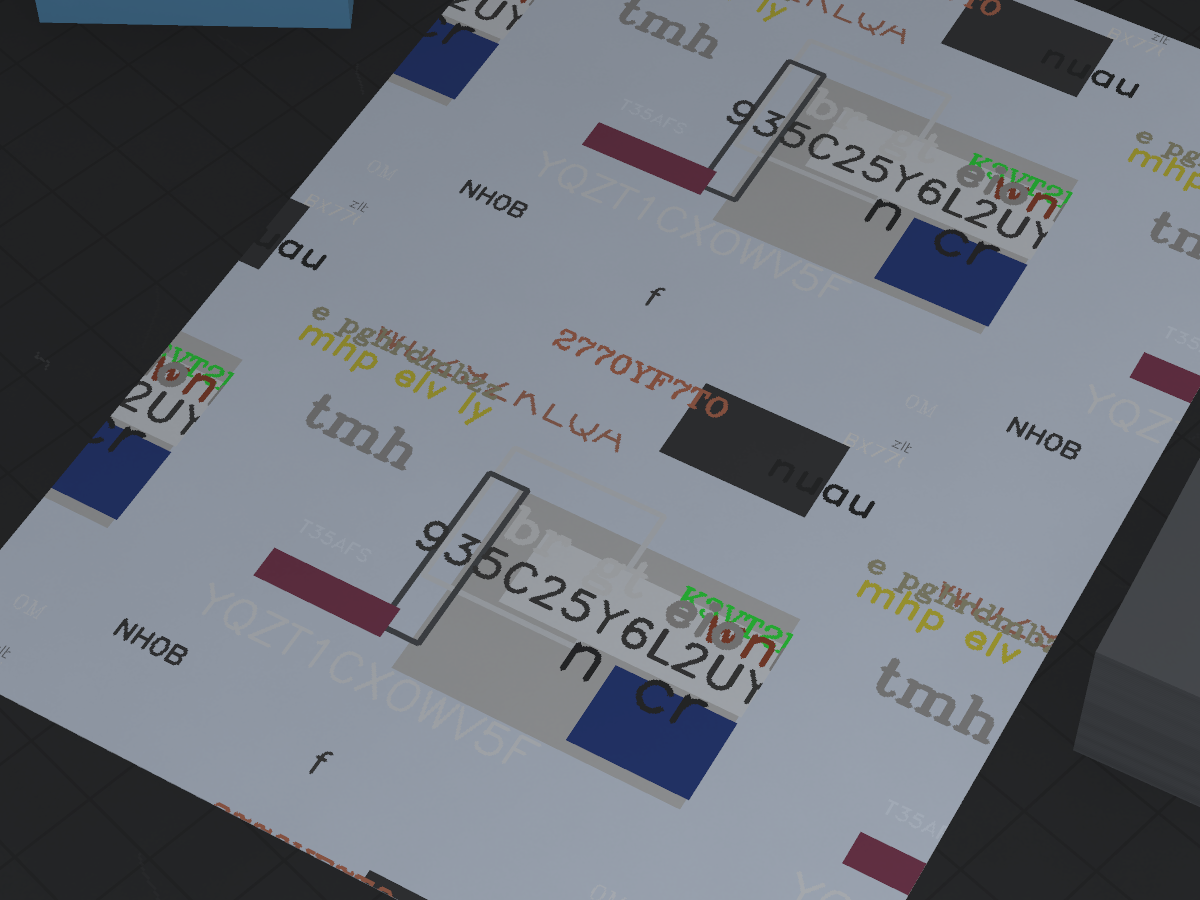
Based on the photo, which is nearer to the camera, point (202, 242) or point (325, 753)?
point (325, 753)

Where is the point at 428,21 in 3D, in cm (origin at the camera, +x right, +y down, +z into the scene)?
(-4.3, -10.6, 78.0)

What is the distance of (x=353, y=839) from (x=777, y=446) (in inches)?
5.29

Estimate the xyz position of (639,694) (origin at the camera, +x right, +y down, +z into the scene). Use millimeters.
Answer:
(8, 52, 664)

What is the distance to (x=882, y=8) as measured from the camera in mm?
782

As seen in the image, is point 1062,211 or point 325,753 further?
point 1062,211

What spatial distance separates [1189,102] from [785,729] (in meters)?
0.205

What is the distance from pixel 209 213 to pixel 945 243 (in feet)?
0.570

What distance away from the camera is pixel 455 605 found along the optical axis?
0.677 meters

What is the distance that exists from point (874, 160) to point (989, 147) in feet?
0.092

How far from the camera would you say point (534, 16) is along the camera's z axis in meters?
0.780

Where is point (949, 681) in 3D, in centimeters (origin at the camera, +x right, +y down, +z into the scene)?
(7.4, 4.9, 66.5)

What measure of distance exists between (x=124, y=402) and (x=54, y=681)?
75 mm

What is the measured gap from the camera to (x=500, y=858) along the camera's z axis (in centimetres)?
64.1

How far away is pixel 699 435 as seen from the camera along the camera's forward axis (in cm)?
70.4

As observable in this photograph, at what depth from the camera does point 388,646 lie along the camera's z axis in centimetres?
67.1

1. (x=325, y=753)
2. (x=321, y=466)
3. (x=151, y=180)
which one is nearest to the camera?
(x=325, y=753)

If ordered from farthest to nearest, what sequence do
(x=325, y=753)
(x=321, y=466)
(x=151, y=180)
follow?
1. (x=151, y=180)
2. (x=321, y=466)
3. (x=325, y=753)

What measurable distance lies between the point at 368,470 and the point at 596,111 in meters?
0.119

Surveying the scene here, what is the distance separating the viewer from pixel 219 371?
715mm

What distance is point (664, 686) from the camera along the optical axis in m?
0.665

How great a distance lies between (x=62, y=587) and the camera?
0.680m
